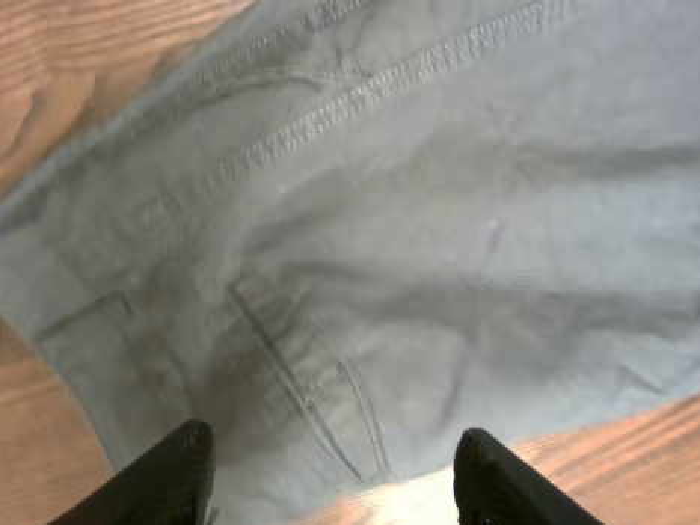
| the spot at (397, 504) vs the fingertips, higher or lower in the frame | Lower. |
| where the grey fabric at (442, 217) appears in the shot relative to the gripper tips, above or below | Above. |
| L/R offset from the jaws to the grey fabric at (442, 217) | Right by 5.7 cm. |
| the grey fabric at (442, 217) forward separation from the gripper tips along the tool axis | 18.0 cm. |
